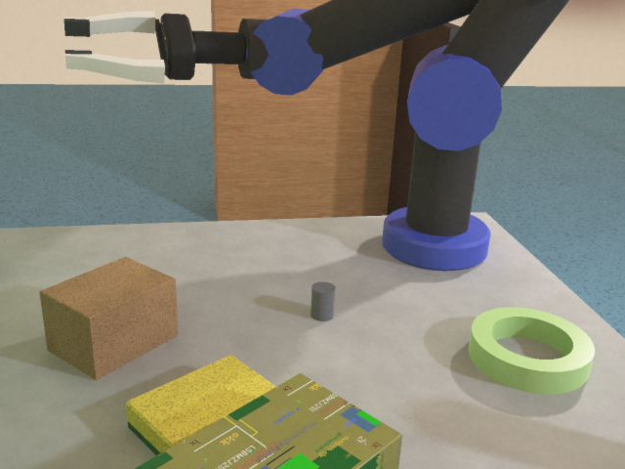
Question: What's the camera depth reading for the box at (109, 316)?
a: 40.0 centimetres
b: 59.1 centimetres
Answer: b

Question: What's the camera depth reading for the cylinder at (322, 301)?
a: 116.7 centimetres
b: 326.8 centimetres
c: 69.7 centimetres
d: 195.3 centimetres
Answer: c

Question: What's the camera depth reading for the sponge at (192, 403)?
a: 34.6 centimetres
b: 53.7 centimetres
Answer: b

Question: What's the camera depth reading for the spot at (97, 185)?
a: 283.9 centimetres
b: 724.5 centimetres
c: 453.5 centimetres
Answer: a

